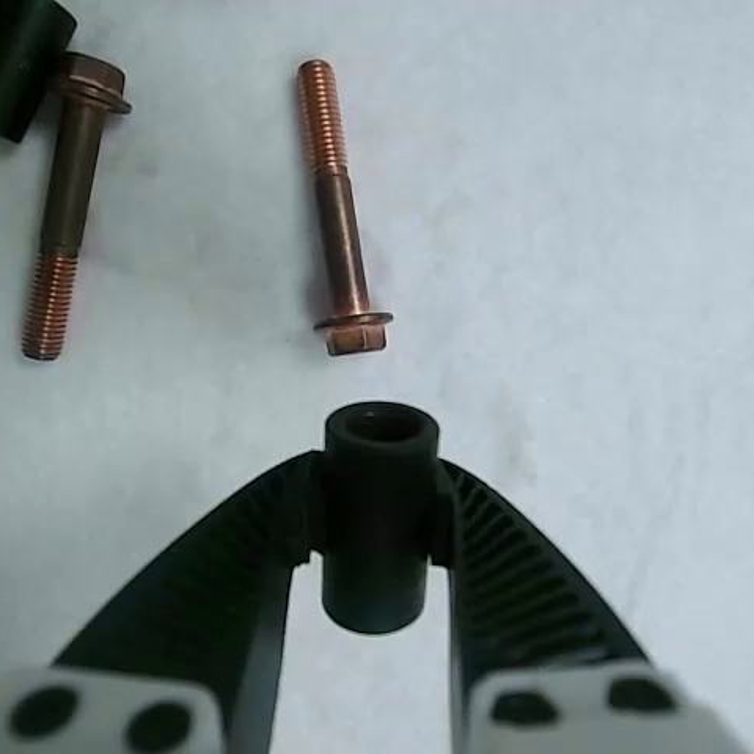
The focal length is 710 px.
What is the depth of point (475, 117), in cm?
19.0
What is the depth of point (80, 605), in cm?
19.1
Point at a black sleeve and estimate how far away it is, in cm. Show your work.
Location: (379, 536)
Endpoints: (382, 402), (382, 633)
Span in pixels = 633 - 402 = 231 px
True span: about 4.4 cm
Distance from the camera = focal length * true span / span in pixels = 710 * 4.4 / 231 = 13.5 cm
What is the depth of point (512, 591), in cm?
9.7
